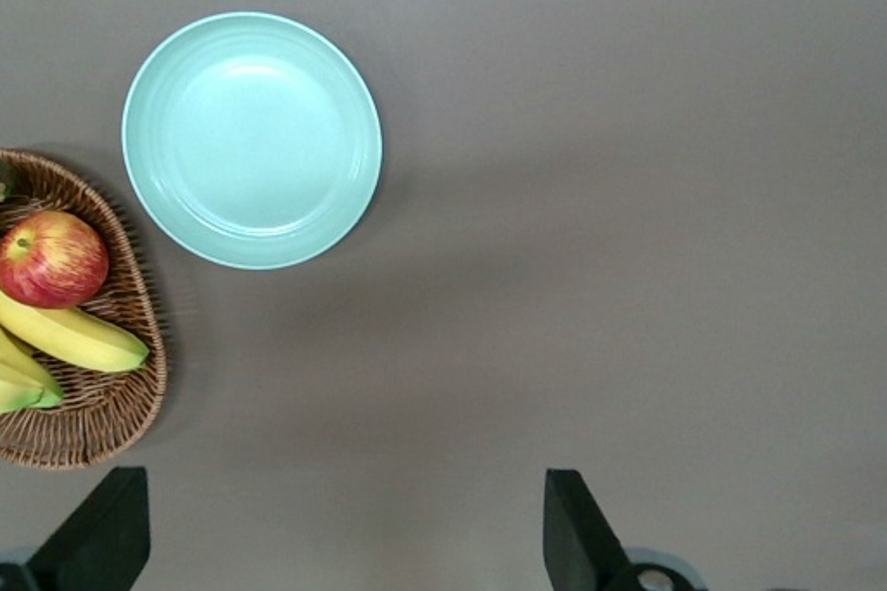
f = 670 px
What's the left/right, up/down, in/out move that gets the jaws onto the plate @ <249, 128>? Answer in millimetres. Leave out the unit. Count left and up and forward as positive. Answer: 102, 110, 379
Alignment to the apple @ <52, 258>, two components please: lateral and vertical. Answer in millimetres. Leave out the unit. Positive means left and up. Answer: 235, 14
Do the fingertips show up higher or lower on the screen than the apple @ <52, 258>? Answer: lower
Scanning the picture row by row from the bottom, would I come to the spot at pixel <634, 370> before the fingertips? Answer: no
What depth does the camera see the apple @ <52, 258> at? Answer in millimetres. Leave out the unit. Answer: 482
